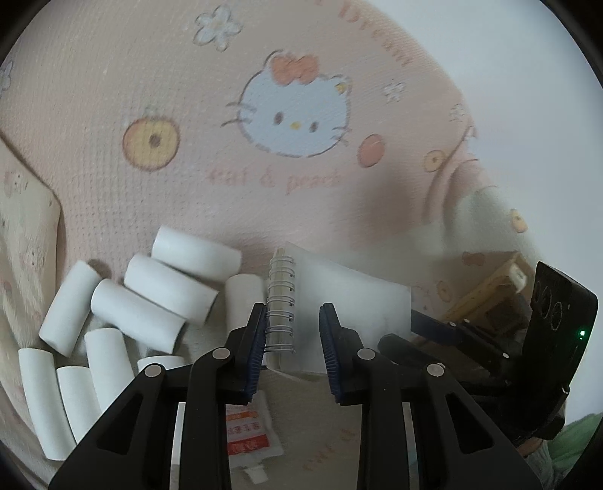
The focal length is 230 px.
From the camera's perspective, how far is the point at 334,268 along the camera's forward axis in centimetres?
18.9

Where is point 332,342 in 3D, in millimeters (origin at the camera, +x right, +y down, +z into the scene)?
(15, 39, 91)

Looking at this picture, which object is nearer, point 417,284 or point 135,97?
point 135,97

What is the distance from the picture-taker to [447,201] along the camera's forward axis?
476 millimetres

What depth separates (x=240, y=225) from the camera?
11.76 inches

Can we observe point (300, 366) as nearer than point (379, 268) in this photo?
Yes

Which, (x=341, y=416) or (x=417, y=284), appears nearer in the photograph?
(x=341, y=416)

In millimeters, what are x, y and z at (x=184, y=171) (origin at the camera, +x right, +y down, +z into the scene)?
(-128, -89, 230)

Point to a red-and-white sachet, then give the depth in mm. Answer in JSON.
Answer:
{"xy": [244, 433], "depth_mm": 163}

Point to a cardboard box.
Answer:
(486, 298)

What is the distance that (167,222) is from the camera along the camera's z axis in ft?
0.788

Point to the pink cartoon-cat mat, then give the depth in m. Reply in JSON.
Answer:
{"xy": [189, 94], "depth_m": 0.189}

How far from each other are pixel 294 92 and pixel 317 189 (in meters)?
0.153

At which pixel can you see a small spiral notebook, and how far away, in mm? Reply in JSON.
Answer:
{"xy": [340, 300], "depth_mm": 182}

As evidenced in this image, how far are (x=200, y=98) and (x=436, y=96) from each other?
0.496 m

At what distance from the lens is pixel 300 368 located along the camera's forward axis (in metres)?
0.140

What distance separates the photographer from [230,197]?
0.279 metres

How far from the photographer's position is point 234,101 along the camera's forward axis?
22.3cm

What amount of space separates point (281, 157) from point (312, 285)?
201 millimetres

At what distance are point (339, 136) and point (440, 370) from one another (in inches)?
13.76

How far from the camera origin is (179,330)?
17.8 centimetres
